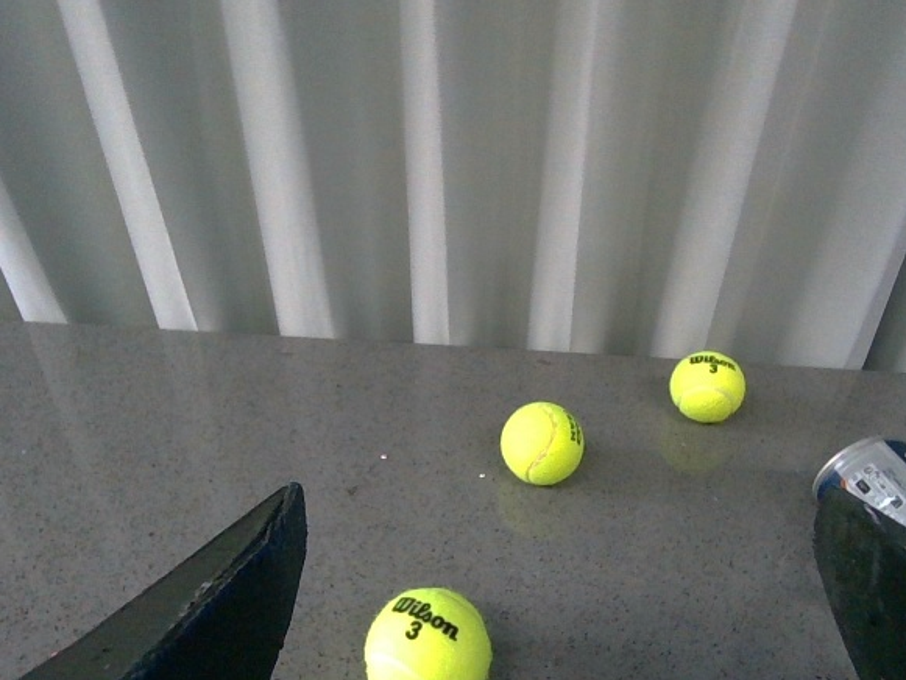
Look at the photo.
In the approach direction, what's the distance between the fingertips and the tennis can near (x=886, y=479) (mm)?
197 millimetres
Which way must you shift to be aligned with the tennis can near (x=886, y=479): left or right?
right
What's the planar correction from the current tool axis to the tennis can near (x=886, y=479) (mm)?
212 millimetres to the right, 155 millimetres down
